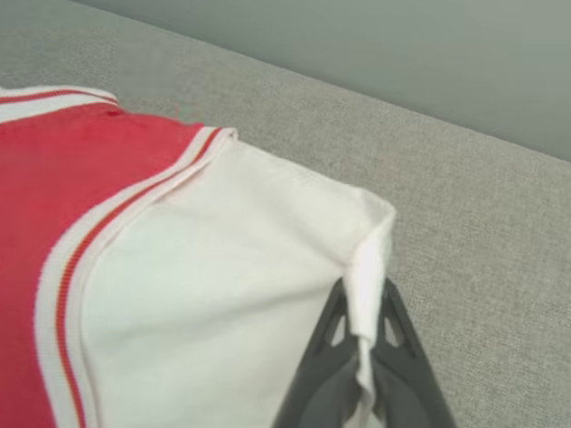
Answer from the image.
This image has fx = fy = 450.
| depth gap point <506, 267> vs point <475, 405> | 1.6 inches. |
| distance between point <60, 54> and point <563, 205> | 13.9 inches. |
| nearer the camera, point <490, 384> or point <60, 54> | Point <490, 384>. |
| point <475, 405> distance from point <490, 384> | 0.6 inches. |
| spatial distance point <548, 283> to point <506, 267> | 1.0 inches. |
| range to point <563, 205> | 10.6 inches. |
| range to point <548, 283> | 9.2 inches. |
